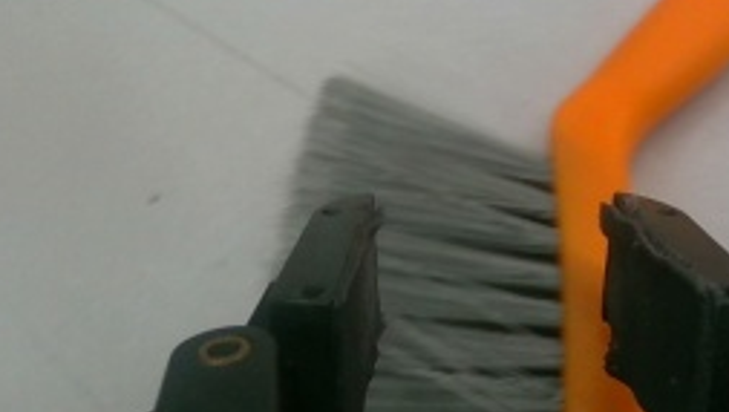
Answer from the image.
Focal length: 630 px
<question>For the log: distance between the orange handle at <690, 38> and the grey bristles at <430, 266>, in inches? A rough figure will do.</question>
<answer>~3 inches</answer>
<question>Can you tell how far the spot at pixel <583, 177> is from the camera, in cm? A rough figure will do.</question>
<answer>13 centimeters.</answer>
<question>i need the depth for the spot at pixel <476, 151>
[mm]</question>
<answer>It's about 155 millimeters away.</answer>
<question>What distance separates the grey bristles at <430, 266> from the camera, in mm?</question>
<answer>Depth: 136 millimeters.</answer>
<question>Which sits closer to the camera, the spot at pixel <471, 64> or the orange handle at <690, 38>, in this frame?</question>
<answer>The orange handle at <690, 38>, by the look of it.</answer>
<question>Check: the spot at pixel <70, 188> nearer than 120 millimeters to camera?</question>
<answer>No</answer>
